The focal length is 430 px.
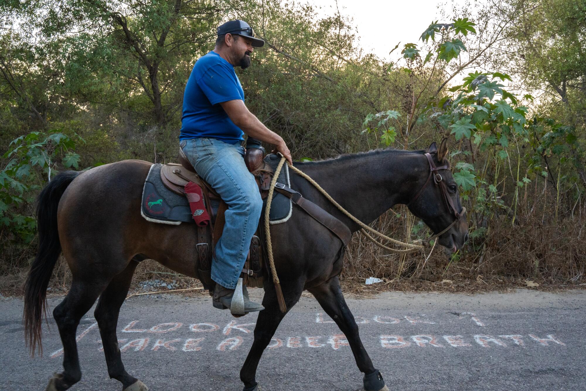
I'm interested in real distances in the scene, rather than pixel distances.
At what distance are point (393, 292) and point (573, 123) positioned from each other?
5.12 meters

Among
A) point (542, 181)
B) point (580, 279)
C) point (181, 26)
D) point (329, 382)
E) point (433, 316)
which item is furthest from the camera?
point (181, 26)

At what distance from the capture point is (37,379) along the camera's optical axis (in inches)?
135

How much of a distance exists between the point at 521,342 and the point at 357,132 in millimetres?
4993

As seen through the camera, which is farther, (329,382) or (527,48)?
(527,48)

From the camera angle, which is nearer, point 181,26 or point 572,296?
point 572,296

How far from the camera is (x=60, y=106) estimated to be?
1085cm

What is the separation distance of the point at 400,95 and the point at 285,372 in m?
5.63

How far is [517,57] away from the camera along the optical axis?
336 inches

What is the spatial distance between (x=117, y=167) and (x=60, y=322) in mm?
1156

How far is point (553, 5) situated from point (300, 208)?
27.2ft

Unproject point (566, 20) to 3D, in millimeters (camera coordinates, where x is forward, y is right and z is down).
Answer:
(8375, 5268, -3361)

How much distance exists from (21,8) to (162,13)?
2683mm

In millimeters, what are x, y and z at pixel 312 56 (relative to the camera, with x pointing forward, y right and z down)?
(8805, 395, -2809)

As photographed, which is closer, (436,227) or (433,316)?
(436,227)

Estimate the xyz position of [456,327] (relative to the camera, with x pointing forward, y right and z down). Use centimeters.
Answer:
(462, 173, 140)

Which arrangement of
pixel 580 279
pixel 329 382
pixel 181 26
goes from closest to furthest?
pixel 329 382, pixel 580 279, pixel 181 26

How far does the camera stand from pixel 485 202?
6.50m

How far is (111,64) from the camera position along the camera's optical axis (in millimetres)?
8469

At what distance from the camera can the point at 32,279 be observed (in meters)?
3.35

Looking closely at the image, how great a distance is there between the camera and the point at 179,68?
1002cm

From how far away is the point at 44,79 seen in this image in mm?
9938

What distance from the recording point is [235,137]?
10.5 ft
